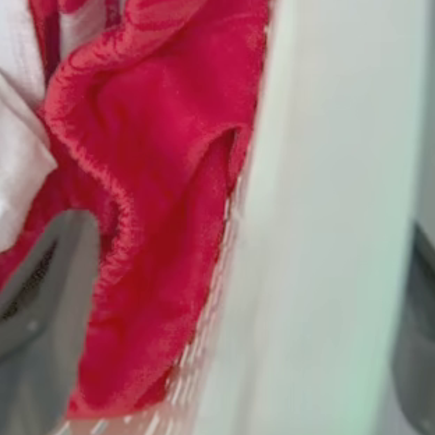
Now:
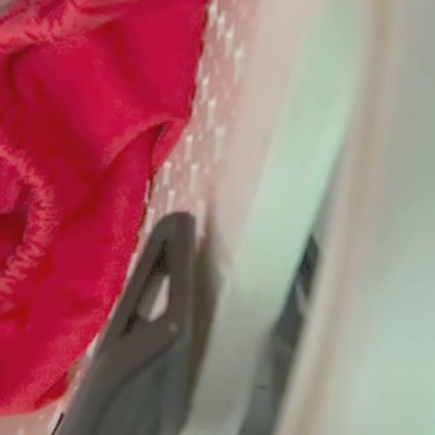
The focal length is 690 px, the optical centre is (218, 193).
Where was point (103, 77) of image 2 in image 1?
moved
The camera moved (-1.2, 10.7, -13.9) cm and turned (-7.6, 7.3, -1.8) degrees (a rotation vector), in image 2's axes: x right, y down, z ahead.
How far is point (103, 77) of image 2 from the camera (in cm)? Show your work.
Match in image 1: it moved, so can't triangulate
Depth by eye ~ 16.0 cm
